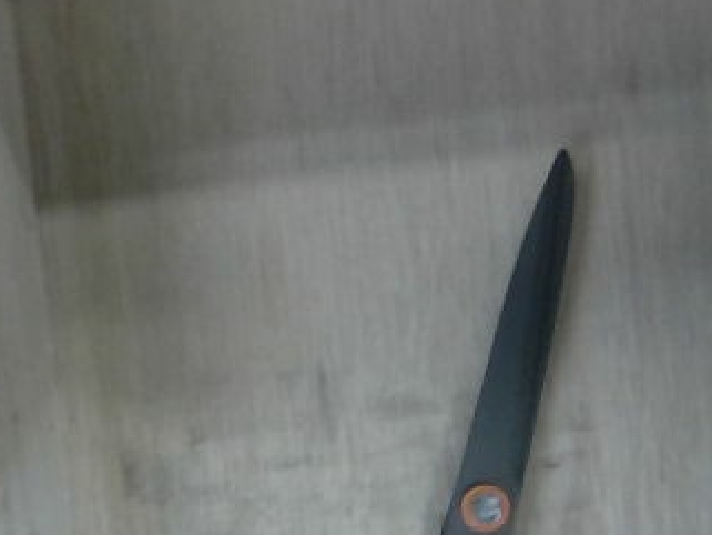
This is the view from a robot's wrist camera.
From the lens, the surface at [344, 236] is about 24.2 centimeters away.
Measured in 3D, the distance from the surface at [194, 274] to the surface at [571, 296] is 8.7 centimeters.
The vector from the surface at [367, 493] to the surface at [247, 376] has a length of 4.0 centimeters.
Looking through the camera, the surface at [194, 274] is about 24.4 centimeters away.
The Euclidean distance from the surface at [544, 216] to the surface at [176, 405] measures 9.6 centimeters.
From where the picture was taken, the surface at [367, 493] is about 24.1 centimeters away.
